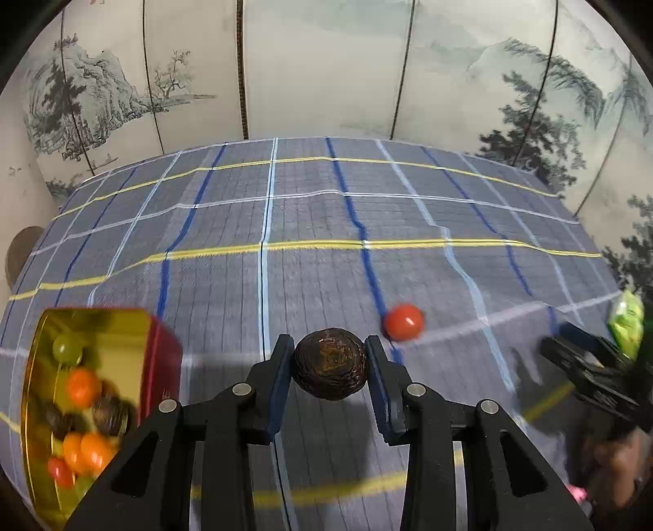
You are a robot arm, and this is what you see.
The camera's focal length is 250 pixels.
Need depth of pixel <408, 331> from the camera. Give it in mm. 183 millimetres
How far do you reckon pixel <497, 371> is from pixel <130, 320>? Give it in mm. 317 millimetres
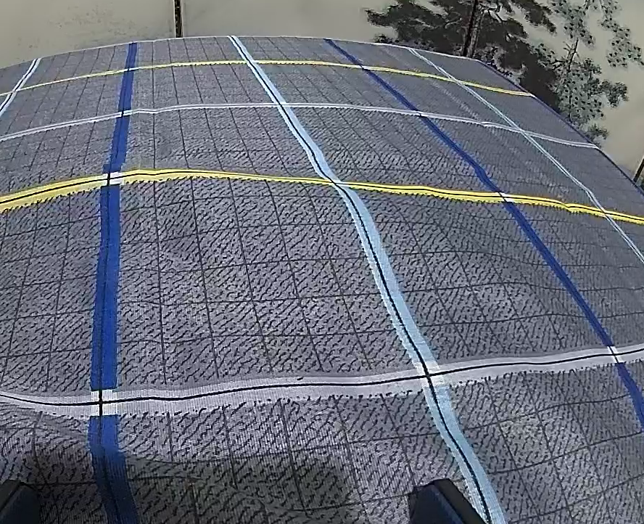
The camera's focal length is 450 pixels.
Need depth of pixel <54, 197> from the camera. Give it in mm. 179 millimetres
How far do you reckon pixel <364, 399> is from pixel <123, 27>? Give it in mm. 772 millimetres
